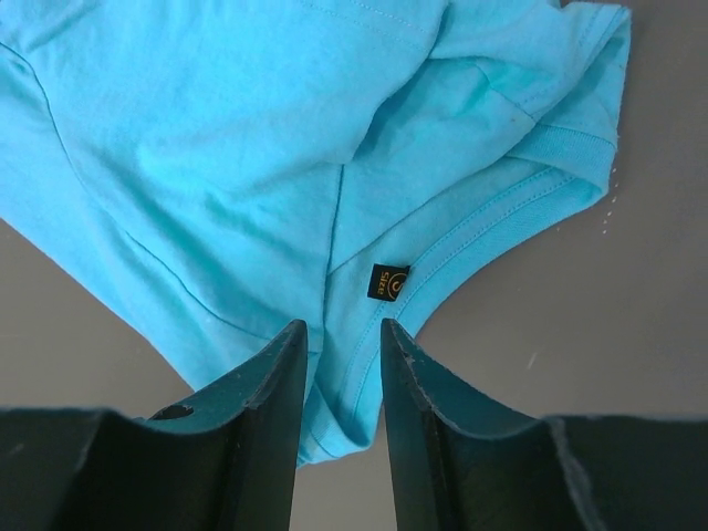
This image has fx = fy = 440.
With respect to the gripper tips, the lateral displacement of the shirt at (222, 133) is 5.6 cm left.
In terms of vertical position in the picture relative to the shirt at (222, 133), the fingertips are further down.
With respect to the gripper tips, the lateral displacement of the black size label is 1.9 cm right.
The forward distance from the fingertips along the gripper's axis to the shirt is 9.4 cm.
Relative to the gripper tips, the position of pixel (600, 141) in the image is higher.
